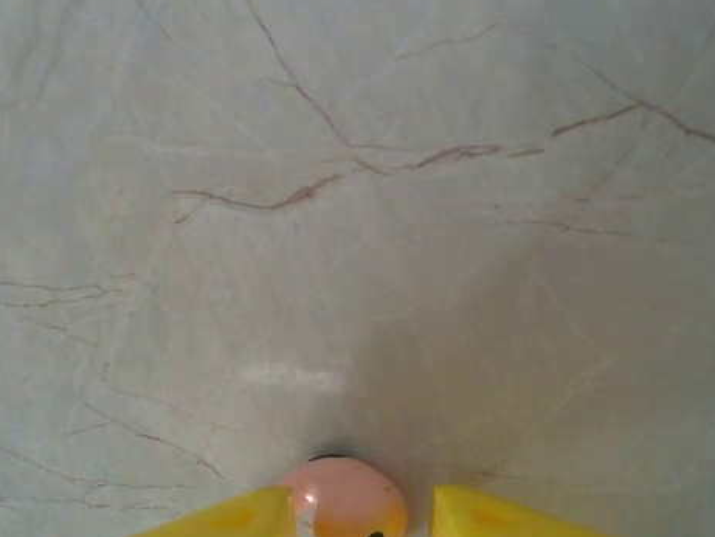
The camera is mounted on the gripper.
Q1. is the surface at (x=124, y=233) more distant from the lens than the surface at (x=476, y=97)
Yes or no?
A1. Yes

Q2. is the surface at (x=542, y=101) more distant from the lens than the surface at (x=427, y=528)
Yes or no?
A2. No

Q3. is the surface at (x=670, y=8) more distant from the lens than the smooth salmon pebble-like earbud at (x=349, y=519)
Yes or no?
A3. No

